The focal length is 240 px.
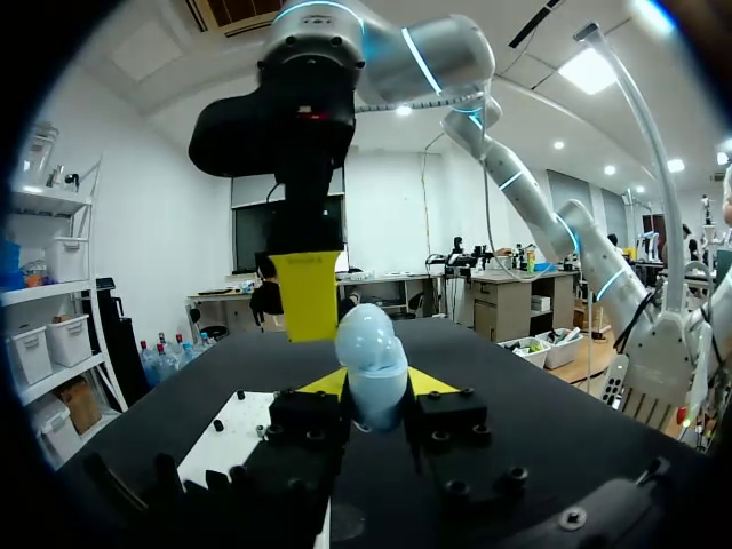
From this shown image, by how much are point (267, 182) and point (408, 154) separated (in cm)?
197.1

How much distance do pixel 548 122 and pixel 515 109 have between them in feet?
1.77

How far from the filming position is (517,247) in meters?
2.38

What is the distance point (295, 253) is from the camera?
0.267 ft

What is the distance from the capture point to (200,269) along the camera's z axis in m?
2.37

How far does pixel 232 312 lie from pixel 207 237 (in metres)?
1.05

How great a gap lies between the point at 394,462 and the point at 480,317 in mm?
1905

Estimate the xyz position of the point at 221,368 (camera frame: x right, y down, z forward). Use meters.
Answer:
(-0.309, 0.178, 0.381)

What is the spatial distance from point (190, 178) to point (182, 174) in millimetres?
176

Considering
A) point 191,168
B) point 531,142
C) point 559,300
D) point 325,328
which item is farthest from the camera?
point 531,142

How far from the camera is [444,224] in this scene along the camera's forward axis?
3.01 metres

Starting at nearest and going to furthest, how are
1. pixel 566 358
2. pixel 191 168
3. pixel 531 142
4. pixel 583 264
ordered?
pixel 583 264
pixel 566 358
pixel 191 168
pixel 531 142

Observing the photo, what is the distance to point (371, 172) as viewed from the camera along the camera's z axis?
9.550ft

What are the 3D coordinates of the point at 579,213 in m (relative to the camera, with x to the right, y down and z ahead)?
(0.510, -0.167, 0.430)

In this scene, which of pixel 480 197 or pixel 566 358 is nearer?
pixel 566 358

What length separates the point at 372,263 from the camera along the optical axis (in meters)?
2.92

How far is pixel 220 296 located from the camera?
2.06m

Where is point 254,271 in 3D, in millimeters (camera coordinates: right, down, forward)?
(-1622, -102, 2902)

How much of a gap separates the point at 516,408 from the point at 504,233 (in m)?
3.27

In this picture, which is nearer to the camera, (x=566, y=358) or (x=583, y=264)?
(x=583, y=264)

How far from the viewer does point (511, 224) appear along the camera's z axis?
2.98m

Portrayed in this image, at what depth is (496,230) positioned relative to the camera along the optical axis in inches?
116.56
